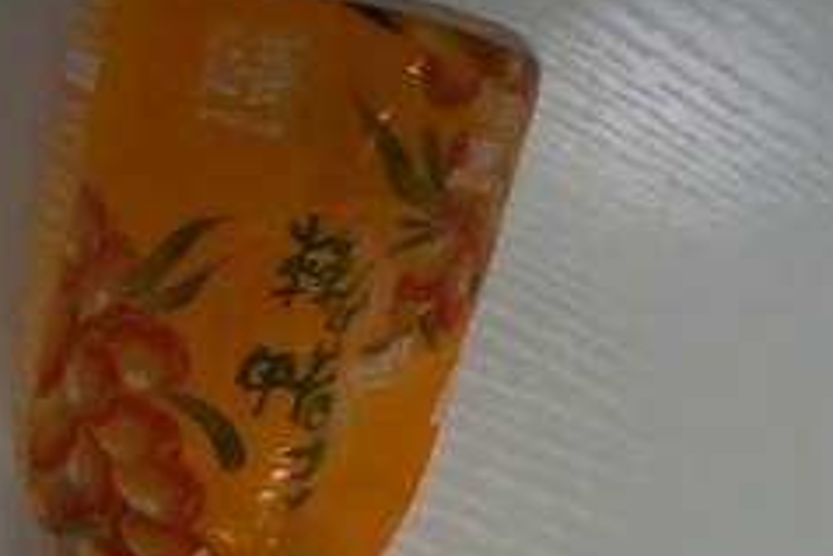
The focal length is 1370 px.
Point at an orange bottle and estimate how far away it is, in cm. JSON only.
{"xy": [278, 166], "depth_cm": 15.6}
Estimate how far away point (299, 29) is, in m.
0.151
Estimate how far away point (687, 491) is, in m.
0.260
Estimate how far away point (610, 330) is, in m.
0.247
